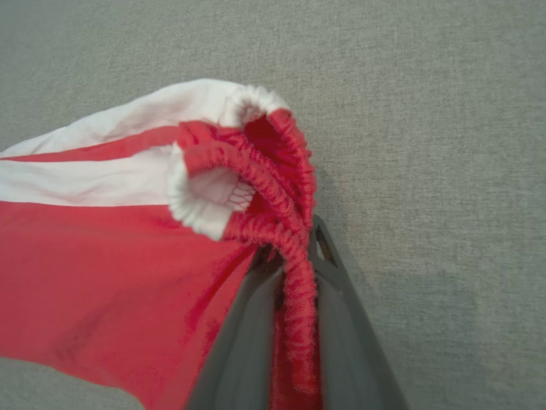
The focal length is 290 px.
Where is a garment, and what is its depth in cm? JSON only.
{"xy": [114, 217], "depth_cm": 15.7}
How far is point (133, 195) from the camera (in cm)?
15.5
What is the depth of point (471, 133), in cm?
13.5
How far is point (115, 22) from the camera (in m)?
0.228
